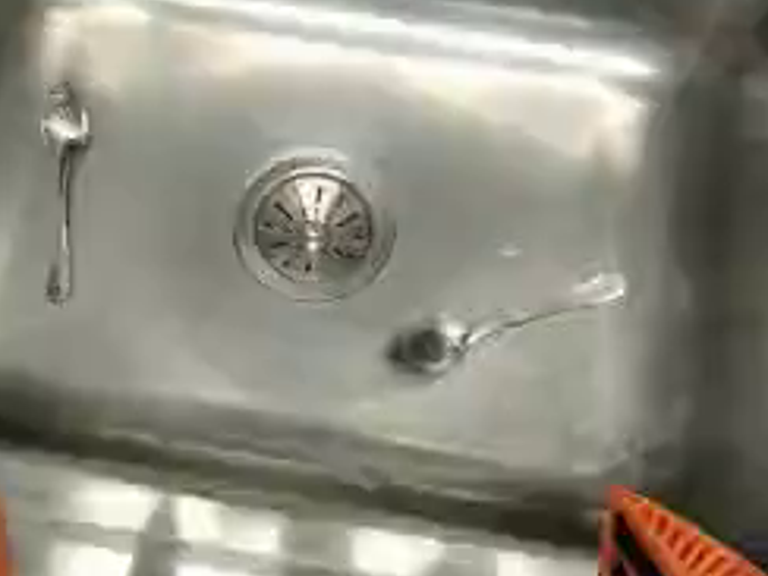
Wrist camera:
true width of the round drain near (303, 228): 9.2 cm
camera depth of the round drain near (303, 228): 51.5 cm
